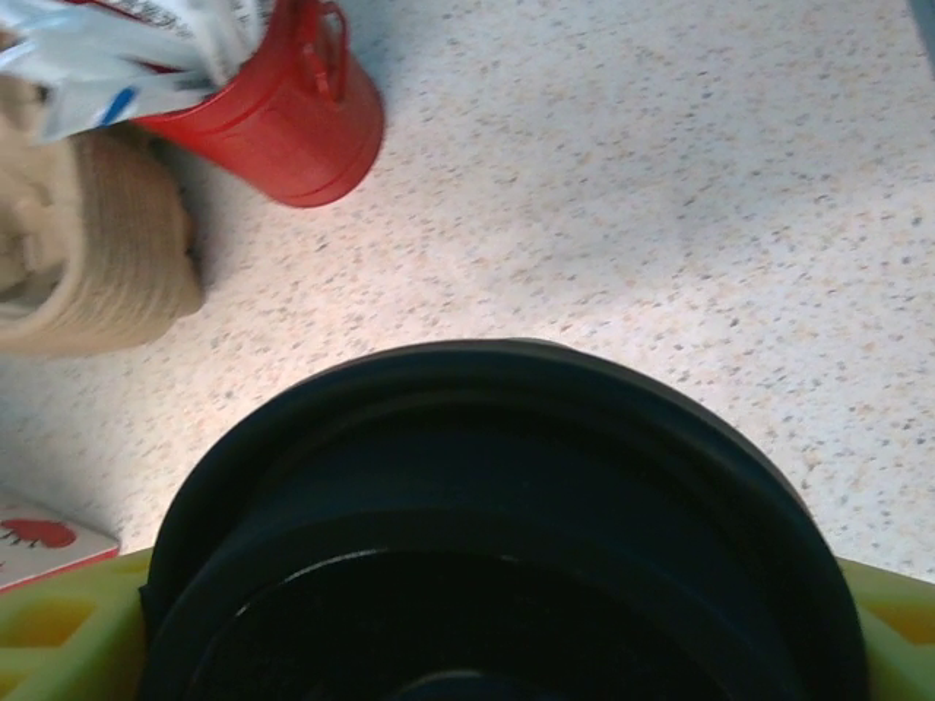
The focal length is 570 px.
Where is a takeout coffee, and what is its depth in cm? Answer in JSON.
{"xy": [497, 513], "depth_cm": 5.1}
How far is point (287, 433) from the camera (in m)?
0.068
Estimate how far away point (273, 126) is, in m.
0.242
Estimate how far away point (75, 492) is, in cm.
35.2
